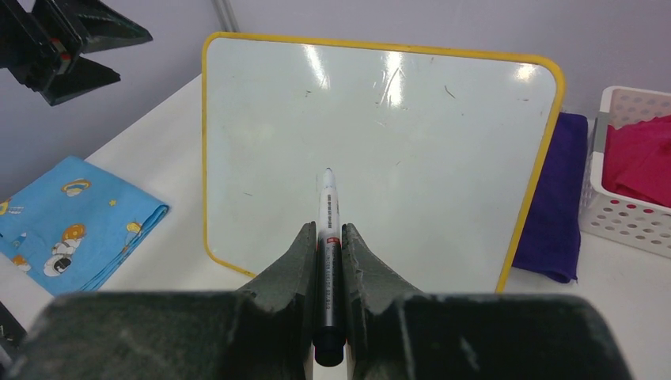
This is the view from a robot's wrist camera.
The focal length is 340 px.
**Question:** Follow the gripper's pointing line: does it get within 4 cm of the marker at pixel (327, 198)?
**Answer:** yes

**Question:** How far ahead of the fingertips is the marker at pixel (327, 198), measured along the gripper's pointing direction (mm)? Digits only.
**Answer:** 29

